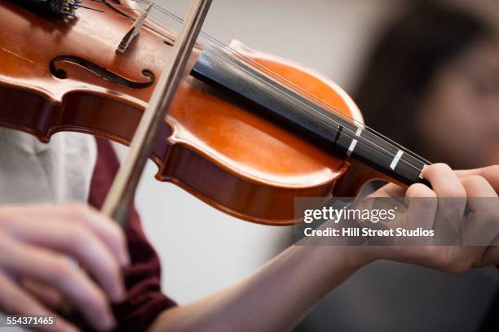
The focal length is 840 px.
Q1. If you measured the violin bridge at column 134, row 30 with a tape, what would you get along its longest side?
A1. 43 millimetres

